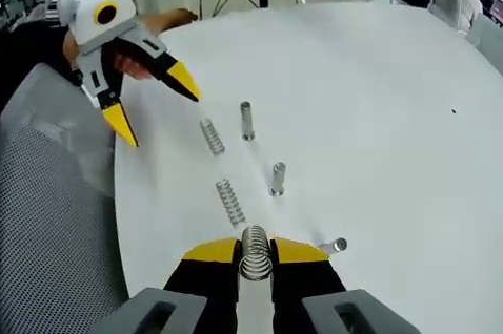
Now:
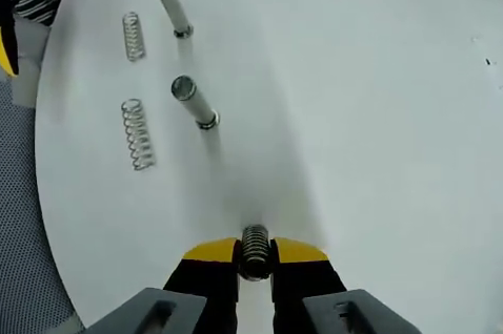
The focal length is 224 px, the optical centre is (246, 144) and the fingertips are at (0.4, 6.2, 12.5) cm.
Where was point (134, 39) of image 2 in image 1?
[212, 138]
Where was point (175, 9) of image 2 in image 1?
[249, 122]
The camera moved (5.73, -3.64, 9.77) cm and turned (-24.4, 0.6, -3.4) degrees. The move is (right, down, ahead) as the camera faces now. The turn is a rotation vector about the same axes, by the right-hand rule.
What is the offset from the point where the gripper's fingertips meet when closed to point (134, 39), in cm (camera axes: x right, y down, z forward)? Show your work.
In image 1: (212, 138)
Lens distortion: too large to triangulate
Depth by eye ~ 16.5 cm
Right of the camera ~ -10.0 cm
Down from the camera ~ -9.4 cm
Offset = (right, down, depth) - fingertips = (-10.0, -9.4, 16.5) - (0.4, 6.2, 12.5) = (-10.4, -15.6, 4.0) cm
Between the fingers? no
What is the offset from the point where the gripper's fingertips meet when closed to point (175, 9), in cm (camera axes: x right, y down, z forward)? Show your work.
In image 1: (249, 122)
Lens distortion: too large to triangulate
Depth by eye ~ 13.6 cm
Right of the camera ~ -5.2 cm
Down from the camera ~ -9.9 cm
Offset = (right, down, depth) - fingertips = (-5.2, -9.9, 13.6) - (0.4, 6.2, 12.5) = (-5.6, -16.1, 1.1) cm
Between the fingers? no
